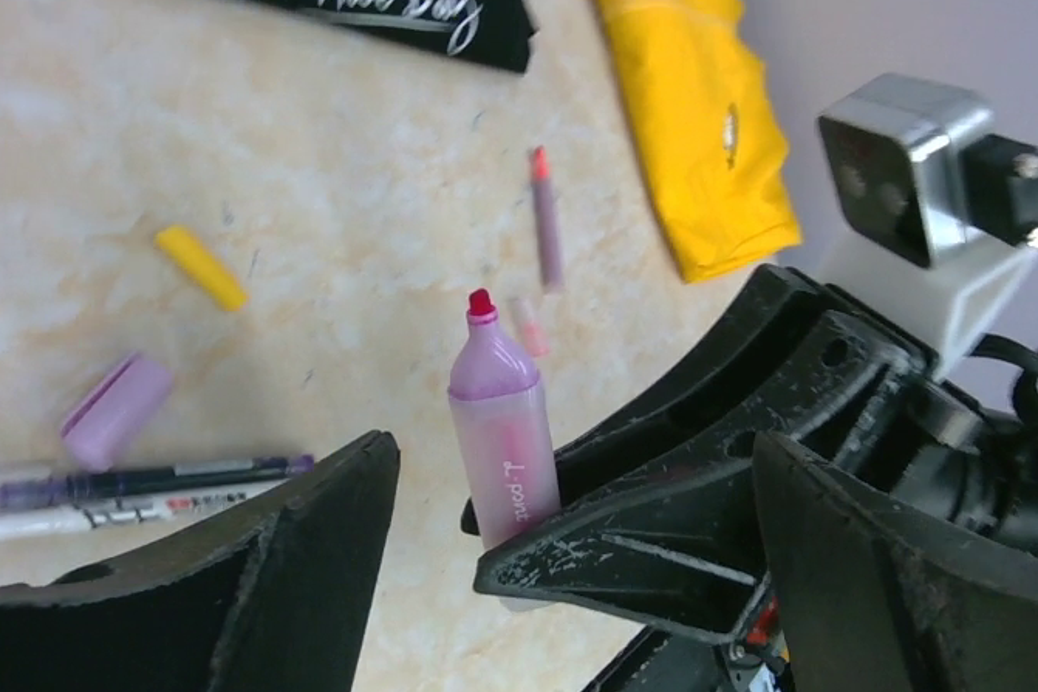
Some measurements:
Is the purple cap @ (x=116, y=407) narrow enough for the robot's fingers, which open to 10 mm? No
From the purple cap @ (x=116, y=407), in which camera directions and by how much does the yellow cap @ (x=181, y=245) lie? Left/right, up/down, forward/back please. I need it in millimetres. No need to be exact. 1 to the right / 65 up / 37 forward
